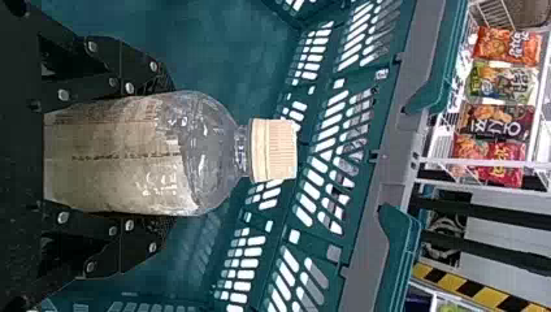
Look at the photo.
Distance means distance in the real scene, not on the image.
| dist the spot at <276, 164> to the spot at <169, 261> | 27 cm. |
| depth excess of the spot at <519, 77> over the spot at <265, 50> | 66 cm. |
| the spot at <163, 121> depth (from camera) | 12 cm. |
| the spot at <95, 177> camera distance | 13 cm. |
